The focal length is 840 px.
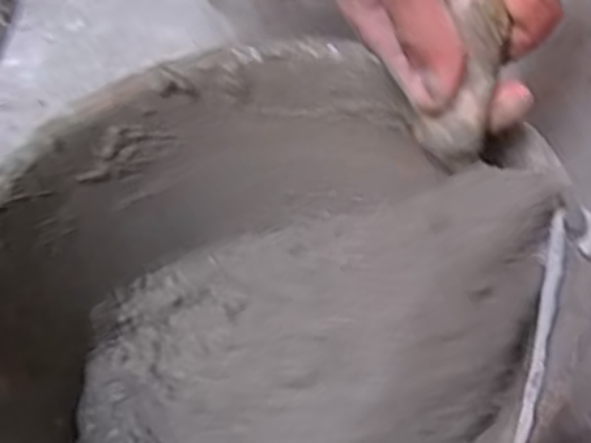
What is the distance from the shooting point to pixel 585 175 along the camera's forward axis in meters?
0.519

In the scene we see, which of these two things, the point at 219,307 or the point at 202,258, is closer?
the point at 219,307

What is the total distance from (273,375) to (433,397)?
2.06 inches

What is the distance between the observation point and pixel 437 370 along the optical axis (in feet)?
0.863

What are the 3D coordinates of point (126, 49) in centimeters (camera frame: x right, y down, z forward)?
(-13.0, -13.4, 65.9)

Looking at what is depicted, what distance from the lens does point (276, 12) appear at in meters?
0.522

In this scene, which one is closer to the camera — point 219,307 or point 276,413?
point 276,413

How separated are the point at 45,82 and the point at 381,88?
1.132 ft

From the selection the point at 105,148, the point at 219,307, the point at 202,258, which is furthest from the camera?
the point at 202,258

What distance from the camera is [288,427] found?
0.872 feet

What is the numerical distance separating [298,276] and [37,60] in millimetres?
426

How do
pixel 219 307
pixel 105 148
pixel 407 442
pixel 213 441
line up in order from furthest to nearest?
pixel 105 148 → pixel 219 307 → pixel 213 441 → pixel 407 442

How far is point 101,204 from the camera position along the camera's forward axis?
1.283 feet

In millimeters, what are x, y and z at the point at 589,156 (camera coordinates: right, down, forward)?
(192, -42, 531)

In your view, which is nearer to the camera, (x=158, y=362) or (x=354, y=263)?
(x=354, y=263)

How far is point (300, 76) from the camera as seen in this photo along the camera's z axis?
38.6 centimetres

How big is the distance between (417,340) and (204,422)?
8.7cm

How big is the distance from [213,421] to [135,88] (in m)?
0.159

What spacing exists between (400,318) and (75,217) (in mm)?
180

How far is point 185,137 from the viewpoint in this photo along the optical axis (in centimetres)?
40.0

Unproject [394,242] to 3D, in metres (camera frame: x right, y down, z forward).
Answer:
(0.033, 0.007, 0.279)

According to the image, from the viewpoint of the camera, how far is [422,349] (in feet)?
0.853

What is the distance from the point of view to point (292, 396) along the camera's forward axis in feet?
0.880
